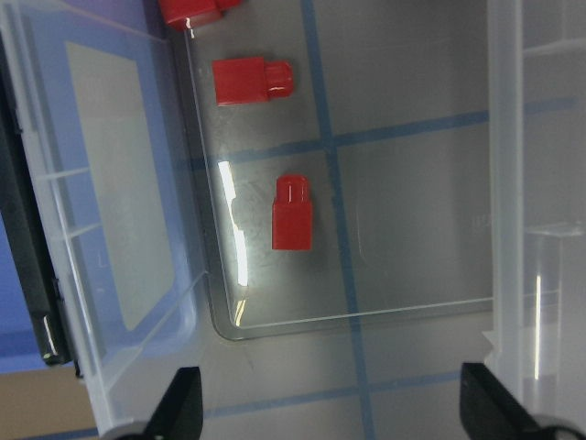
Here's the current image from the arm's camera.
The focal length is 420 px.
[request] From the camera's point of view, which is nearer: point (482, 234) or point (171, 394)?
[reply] Point (171, 394)
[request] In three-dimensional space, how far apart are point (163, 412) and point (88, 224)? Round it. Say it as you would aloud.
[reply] Twelve centimetres
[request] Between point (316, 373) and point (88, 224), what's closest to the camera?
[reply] Point (88, 224)
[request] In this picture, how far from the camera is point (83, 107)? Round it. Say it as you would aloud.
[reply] Twenty-one centimetres
